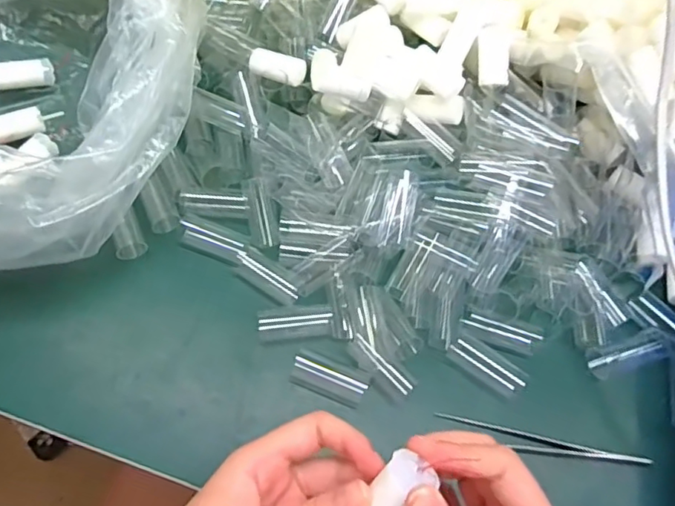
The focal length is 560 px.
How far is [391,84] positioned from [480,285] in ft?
0.529

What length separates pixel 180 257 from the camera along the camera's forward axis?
393mm

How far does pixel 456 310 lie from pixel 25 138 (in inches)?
13.18

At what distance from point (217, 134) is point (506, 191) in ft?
0.723

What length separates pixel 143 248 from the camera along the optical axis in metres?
0.385

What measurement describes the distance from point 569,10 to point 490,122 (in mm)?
108

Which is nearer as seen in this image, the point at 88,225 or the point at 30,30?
the point at 88,225

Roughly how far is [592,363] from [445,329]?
10.0 cm

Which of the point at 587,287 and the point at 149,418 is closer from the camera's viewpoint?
the point at 149,418

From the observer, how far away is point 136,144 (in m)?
0.338

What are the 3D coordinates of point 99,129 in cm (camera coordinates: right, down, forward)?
(-14.3, -7.4, 32.5)

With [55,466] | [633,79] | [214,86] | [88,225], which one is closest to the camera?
[88,225]

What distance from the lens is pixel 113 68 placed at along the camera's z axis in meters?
0.341

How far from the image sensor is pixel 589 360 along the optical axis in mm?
384

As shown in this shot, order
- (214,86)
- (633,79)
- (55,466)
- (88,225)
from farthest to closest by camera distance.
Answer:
(55,466)
(214,86)
(633,79)
(88,225)

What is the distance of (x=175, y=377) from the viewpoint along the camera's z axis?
1.163 ft

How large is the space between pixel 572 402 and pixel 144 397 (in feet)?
0.912

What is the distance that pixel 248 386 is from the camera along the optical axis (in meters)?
0.353

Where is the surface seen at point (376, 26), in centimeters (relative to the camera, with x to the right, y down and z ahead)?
(2.9, -17.4, 43.2)

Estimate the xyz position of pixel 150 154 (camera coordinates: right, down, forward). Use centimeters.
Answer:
(-12.0, -6.3, 35.2)

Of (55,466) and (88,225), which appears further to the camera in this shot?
(55,466)

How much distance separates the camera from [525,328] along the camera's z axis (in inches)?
15.05

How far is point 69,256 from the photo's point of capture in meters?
0.353
